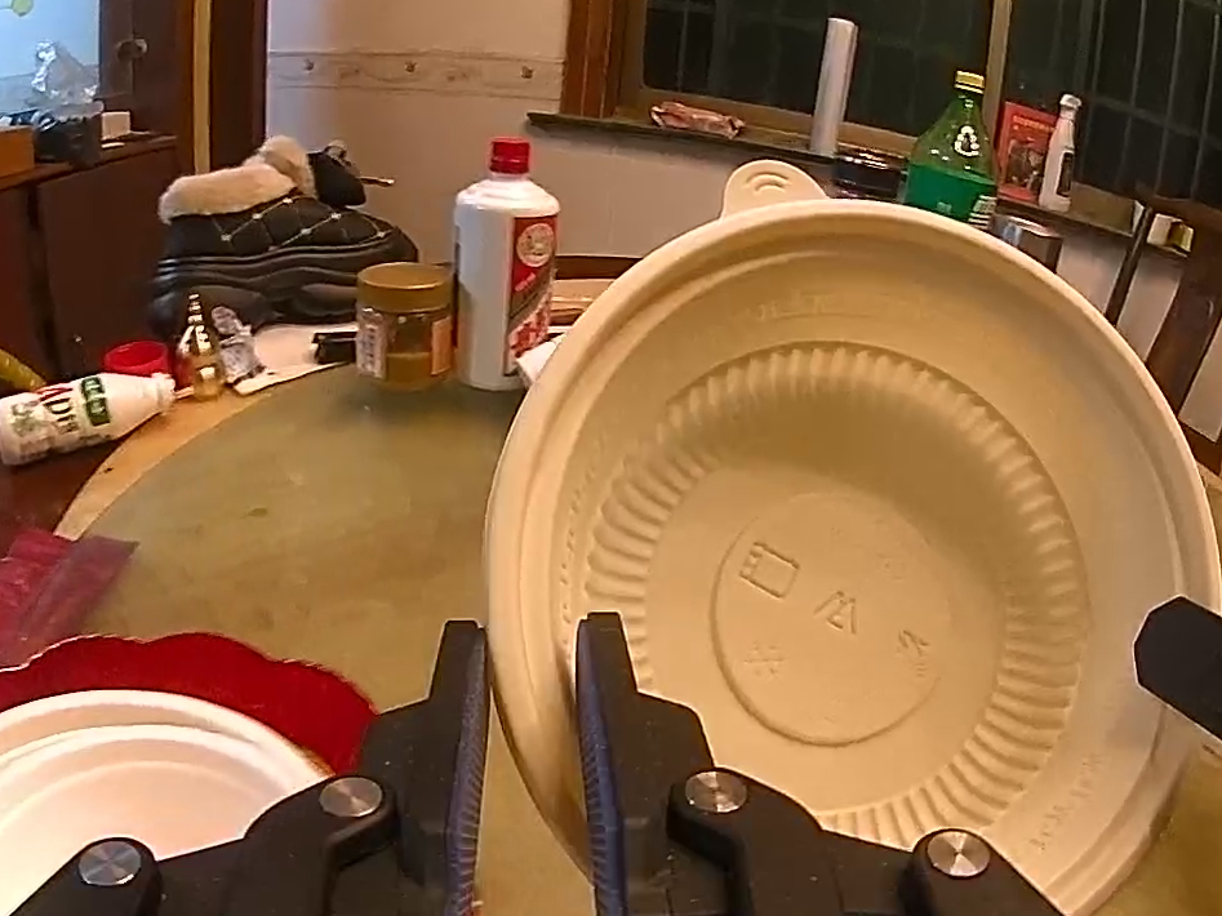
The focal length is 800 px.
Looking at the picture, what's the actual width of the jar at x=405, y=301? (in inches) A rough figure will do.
~3 inches

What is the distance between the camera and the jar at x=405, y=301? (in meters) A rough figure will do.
~0.56 meters

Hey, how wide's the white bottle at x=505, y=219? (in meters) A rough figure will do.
~0.07 meters

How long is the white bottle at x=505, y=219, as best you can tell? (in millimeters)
~189 millimeters

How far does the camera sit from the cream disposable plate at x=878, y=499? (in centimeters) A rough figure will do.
~16 centimeters

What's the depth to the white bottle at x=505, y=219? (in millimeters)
~551 millimeters

